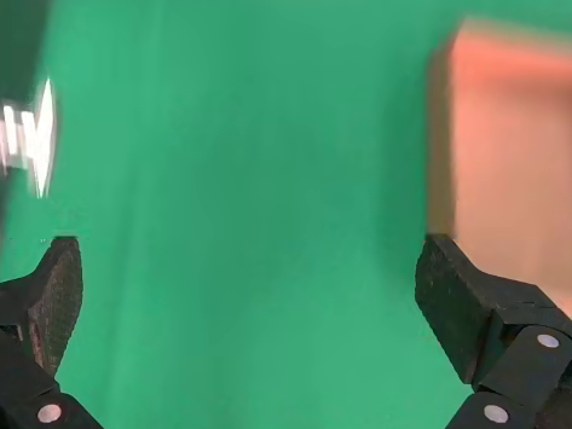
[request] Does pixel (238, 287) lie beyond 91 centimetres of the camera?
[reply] no
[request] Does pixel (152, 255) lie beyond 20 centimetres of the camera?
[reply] yes
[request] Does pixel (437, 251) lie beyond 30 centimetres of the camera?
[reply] no
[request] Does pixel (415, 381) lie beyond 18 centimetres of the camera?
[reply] yes
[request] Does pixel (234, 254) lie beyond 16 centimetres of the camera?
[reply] yes
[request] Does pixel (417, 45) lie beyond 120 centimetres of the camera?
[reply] no
